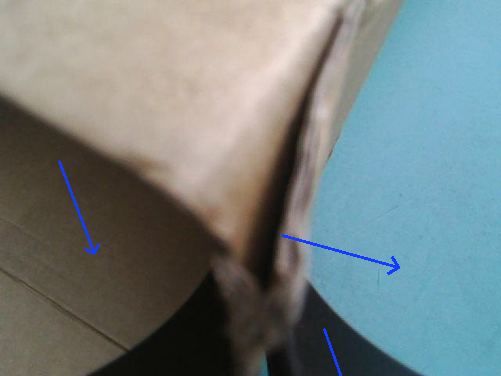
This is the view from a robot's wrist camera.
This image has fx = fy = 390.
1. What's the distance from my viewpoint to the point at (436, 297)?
8.3 inches
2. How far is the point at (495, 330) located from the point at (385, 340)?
2.3 inches
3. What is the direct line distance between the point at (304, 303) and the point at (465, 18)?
11.7 inches
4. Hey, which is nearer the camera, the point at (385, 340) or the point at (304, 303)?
The point at (304, 303)
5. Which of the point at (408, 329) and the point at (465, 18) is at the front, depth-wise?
The point at (408, 329)
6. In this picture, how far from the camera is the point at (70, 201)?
8.6 inches
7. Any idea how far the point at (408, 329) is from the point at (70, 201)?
7.6 inches
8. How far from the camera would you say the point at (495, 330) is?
8.0 inches
